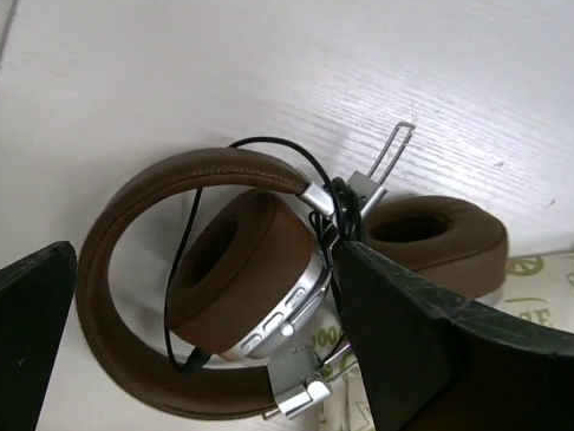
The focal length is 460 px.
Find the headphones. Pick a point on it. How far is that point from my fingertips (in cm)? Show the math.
Where the fingertips would meet: pixel (204, 250), depth ≈ 14.9 cm
Headphones: pixel (255, 276), depth ≈ 18.2 cm
Ahead = object depth - fingertip depth = 18.2 - 14.9 = 3.3 cm
Right of the fingertips ≈ 1.9 cm
Down from the fingertips ≈ 1.4 cm
Total distance = sqrt(ahead^2 + right^2 + down^2) = sqrt(3.3^2 + 1.9^2 + 1.4^2) = 4.1 cm
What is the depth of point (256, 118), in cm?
24.0
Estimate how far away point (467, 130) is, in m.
0.247
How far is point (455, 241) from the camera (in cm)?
19.3
